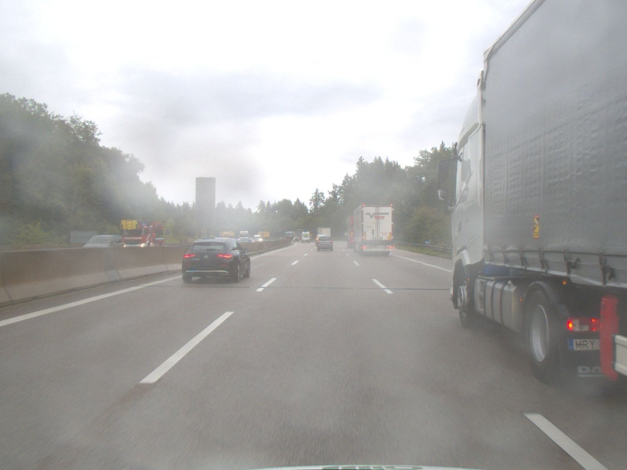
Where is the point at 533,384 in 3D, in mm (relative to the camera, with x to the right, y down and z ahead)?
(1945, 1256, 5529)

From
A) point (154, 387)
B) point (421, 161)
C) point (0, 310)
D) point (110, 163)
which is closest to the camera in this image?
point (154, 387)

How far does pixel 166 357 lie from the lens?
7.99 m

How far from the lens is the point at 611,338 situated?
5269mm

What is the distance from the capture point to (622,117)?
195 inches

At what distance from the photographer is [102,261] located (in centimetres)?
1813

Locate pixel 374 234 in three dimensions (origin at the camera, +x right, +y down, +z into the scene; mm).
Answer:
(4839, -72, 50262)

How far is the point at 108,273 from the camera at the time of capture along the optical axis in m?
18.5

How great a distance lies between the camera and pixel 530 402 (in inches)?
230

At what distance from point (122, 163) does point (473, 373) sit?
2403 inches

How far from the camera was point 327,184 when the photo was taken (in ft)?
166

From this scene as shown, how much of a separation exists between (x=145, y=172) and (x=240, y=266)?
159 feet

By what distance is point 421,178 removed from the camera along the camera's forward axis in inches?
1960

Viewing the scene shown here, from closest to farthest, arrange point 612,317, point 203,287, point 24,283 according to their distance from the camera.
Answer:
point 612,317, point 24,283, point 203,287

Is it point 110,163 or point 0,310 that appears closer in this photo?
point 0,310

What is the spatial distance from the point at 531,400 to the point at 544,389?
0.19m

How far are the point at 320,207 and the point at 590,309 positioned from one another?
1778 inches

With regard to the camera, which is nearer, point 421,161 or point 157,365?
point 157,365

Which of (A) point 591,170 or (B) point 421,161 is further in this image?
(B) point 421,161

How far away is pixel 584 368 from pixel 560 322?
22.2 inches

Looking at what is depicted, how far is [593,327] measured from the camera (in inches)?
211

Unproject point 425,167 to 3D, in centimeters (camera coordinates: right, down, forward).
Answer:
(886, -507, 4960)

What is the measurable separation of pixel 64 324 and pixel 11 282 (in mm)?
2633
